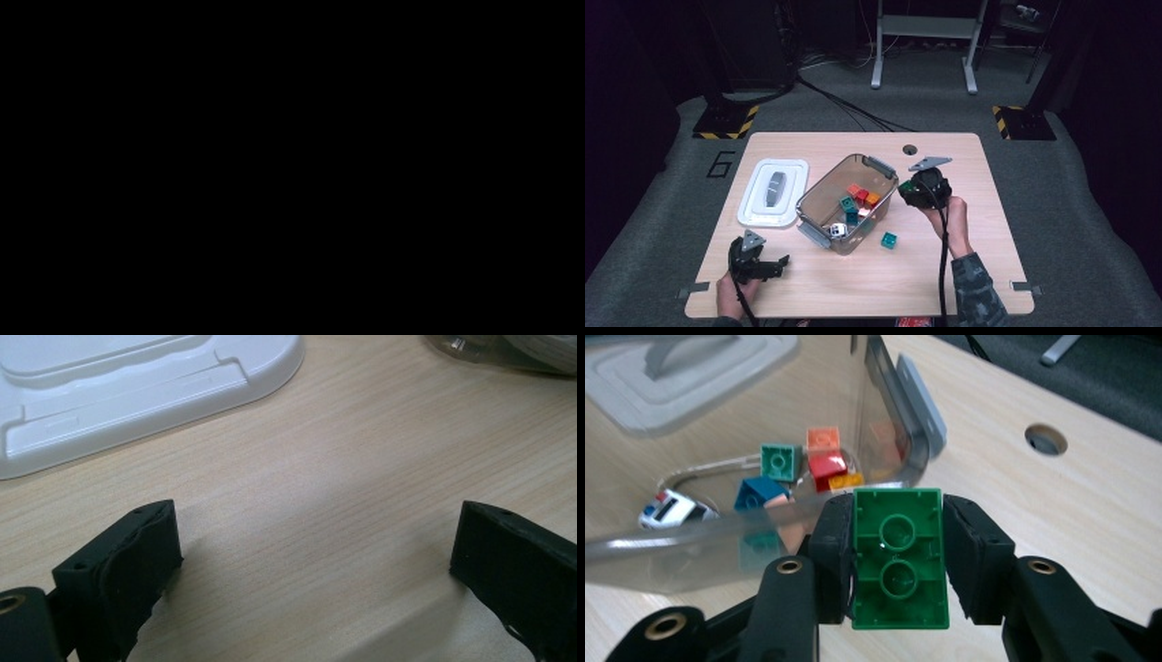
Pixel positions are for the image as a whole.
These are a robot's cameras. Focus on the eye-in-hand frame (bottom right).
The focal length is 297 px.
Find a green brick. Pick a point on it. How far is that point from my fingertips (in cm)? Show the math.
Where the fingertips would meet: at (896, 515), depth ≈ 11.2 cm
Green brick: at (898, 557), depth ≈ 9.4 cm
Forward = object depth − fingertip depth = 9.4 − 11.2 = -1.8 cm
Right of the fingertips ≈ -0.1 cm
Down from the fingertips ≈ 1.2 cm
Distance = √(forward² + right² + down²) = √((-1.8)² + (-0.1)² + 1.2²) = 2.2 cm
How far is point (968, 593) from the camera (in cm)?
7.8
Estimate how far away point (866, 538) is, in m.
0.095
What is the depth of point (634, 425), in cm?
31.3
